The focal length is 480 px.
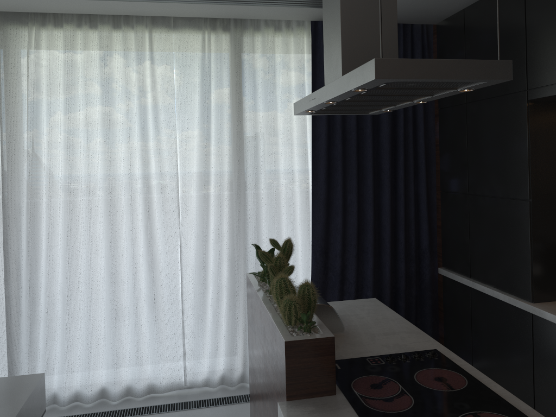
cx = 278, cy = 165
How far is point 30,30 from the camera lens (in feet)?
10.0

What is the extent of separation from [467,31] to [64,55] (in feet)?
8.62

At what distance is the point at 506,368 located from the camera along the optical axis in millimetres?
2842

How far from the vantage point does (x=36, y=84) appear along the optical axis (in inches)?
121

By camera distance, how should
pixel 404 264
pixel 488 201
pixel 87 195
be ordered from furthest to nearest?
pixel 404 264
pixel 87 195
pixel 488 201

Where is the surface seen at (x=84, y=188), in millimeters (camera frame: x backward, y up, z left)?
(-3170, -152, 1276)

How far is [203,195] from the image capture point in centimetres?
325

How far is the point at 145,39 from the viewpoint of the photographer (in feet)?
10.6

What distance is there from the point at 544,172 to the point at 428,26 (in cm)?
148

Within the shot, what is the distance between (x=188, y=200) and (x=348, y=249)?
3.94 ft

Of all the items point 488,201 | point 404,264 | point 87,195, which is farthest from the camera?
point 404,264

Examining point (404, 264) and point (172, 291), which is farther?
point (404, 264)

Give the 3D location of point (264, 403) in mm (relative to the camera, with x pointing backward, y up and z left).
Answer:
(-2121, -1053, 61)

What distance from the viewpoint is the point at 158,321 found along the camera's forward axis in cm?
323

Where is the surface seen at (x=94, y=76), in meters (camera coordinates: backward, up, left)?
(-3.21, 0.59, 1.23)

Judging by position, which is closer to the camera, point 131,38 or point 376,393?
point 376,393

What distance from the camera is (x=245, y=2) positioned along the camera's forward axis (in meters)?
2.92

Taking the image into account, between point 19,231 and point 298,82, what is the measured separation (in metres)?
2.11

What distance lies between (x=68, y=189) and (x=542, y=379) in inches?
117

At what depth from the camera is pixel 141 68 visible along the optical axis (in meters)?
3.18

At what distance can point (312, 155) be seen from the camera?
339 cm

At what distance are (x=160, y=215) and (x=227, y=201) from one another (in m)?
0.47

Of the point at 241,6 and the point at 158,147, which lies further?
the point at 158,147
